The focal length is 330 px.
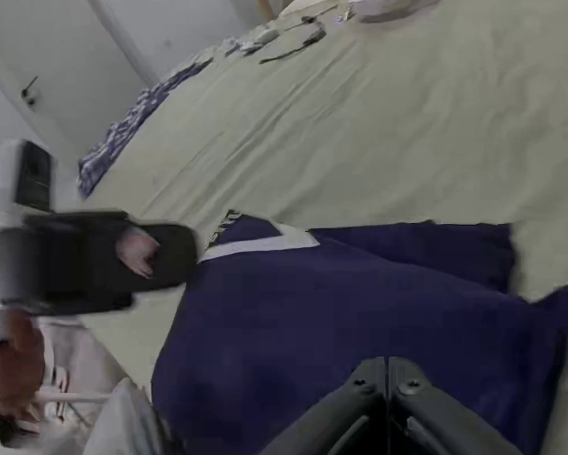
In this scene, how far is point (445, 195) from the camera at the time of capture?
0.874 ft

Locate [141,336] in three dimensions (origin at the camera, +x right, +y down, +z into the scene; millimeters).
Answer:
(-188, 134, 389)

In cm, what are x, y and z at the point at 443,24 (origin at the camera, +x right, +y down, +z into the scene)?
(27.0, -38.4, 47.7)

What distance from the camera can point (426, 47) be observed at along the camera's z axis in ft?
1.46

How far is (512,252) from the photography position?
7.73 inches

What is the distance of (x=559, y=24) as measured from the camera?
0.33 m

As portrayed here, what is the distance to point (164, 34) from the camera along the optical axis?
225.6 cm

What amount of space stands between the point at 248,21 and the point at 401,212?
3323 millimetres

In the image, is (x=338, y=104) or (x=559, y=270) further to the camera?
(x=338, y=104)

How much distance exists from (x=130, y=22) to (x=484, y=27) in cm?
252.2

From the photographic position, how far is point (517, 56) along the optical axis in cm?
32.7

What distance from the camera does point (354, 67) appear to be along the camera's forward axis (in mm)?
506

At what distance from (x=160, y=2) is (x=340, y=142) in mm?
2665

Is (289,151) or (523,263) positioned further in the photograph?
(289,151)

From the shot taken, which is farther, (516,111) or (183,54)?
(183,54)

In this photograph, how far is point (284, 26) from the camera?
38.17 inches

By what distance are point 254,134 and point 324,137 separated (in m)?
0.15
